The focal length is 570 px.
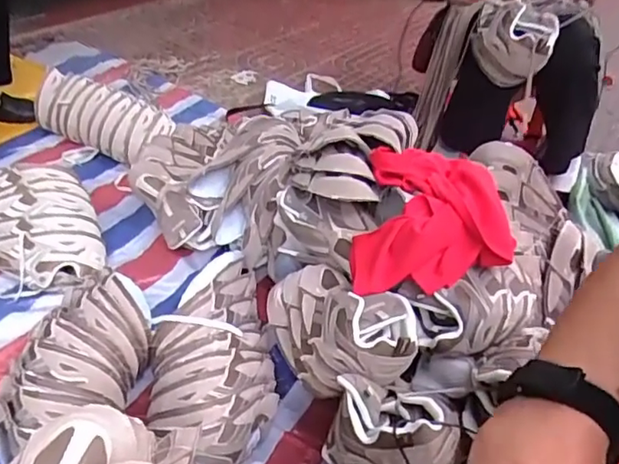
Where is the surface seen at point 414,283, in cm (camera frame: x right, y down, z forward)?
(14.7, 7.3, 79.5)

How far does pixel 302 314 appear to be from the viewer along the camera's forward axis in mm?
846

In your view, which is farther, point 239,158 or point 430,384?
point 239,158

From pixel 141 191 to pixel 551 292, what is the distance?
0.788 m

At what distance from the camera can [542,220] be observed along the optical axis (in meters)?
0.996

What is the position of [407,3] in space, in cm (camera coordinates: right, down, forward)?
(38.7, -90.6, 223.9)

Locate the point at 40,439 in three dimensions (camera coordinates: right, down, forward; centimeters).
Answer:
(-25.0, 19.2, 52.4)

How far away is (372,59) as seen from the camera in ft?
6.631

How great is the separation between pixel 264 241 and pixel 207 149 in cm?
28.4

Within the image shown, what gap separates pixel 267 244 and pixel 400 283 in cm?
30.2

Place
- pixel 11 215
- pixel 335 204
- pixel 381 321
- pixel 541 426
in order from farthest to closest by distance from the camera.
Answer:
pixel 11 215
pixel 335 204
pixel 381 321
pixel 541 426

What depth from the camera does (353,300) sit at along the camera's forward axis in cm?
77.2

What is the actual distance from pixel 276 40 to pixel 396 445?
1622mm

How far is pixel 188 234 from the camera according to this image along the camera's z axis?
3.514 ft

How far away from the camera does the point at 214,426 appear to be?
2.421ft

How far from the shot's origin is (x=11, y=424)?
0.721 meters

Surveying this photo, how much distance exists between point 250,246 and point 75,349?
1.131 ft

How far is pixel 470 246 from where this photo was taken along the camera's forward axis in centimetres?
78.8

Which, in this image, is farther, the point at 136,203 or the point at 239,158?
the point at 136,203

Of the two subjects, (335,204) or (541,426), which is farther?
(335,204)

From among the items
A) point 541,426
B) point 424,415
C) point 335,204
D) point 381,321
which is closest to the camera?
point 541,426

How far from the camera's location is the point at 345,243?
868 millimetres

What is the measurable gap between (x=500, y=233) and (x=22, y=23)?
1558 mm
